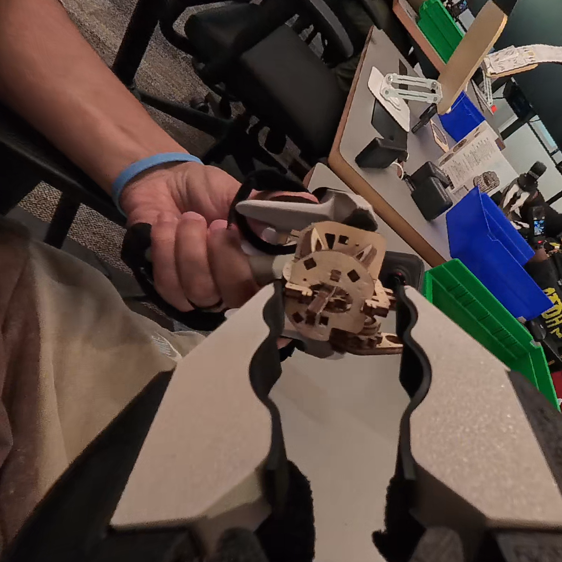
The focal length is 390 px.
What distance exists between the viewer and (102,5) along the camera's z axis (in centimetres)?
173.2

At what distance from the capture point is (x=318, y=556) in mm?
315

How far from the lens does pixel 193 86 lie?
1823 mm

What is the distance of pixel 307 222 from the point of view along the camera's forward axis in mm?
202

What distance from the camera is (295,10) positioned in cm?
93.4

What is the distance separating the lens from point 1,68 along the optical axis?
0.31m

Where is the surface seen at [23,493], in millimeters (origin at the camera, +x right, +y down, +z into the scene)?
(-151, 132, 255)

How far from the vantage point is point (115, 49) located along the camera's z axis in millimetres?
1645

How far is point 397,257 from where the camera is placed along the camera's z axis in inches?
11.46

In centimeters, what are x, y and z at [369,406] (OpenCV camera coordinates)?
(11.4, 15.6, 45.6)

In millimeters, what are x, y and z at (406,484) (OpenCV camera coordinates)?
(25, 39, 69)

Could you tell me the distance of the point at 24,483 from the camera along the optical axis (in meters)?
0.26
